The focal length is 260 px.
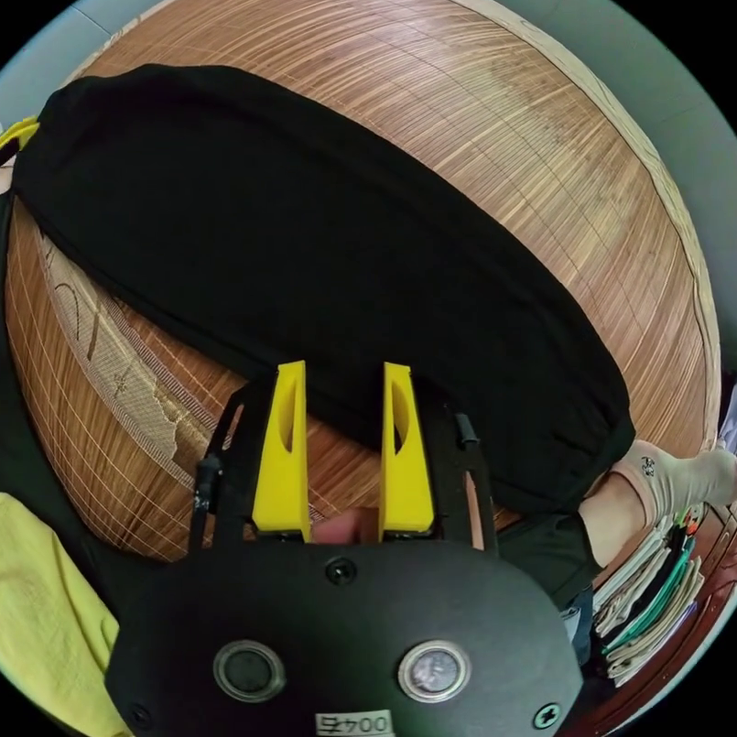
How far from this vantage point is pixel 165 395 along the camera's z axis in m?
0.18

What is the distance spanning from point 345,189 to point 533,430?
0.836 ft

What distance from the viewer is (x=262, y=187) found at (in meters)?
0.15

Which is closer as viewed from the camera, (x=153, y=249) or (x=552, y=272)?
(x=153, y=249)

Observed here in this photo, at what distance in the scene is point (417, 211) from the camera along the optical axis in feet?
0.55

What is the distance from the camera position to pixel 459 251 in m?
0.17

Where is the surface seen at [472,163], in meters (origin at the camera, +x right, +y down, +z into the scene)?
(0.094, -0.175, 0.170)

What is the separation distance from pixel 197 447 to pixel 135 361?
3.89 inches

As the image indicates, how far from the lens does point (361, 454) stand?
0.20 meters

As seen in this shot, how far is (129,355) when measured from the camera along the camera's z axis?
6.55 inches

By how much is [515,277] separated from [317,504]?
0.26m

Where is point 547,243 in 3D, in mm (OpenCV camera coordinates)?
(166, -113, 186)

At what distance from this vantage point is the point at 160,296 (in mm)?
155

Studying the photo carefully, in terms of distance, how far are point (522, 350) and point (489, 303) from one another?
0.05 meters

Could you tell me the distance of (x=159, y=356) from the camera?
6.71 inches

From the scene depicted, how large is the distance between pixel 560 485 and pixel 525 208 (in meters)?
0.28

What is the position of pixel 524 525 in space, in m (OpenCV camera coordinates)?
(0.184, 0.177, 0.232)

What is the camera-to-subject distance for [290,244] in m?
0.16
